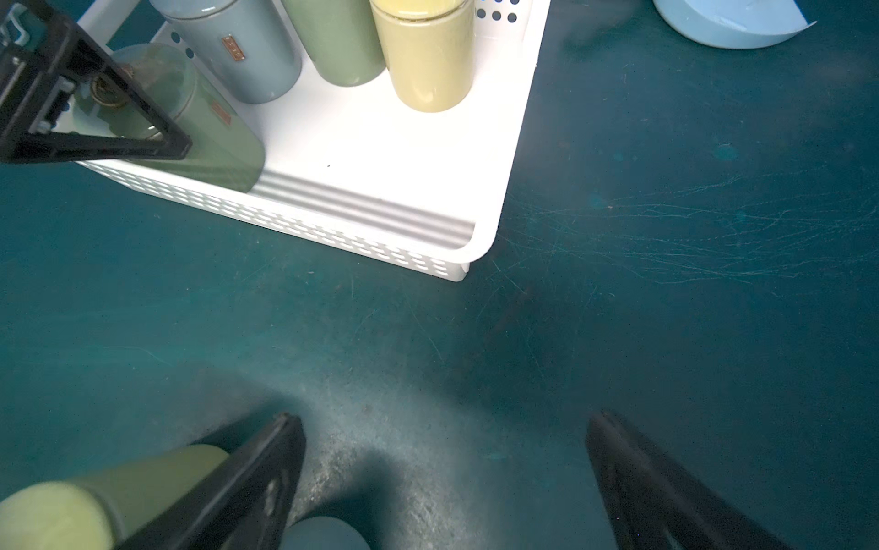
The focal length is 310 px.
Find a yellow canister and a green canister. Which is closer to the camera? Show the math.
Yellow canister: pixel (425, 29), depth ≈ 21.9 cm
Green canister: pixel (224, 161), depth ≈ 24.2 cm
Compare the depths: 21.9 < 24.2
Closer to the camera: yellow canister
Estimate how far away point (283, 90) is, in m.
0.31
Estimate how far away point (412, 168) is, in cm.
27.6
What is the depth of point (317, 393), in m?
0.22
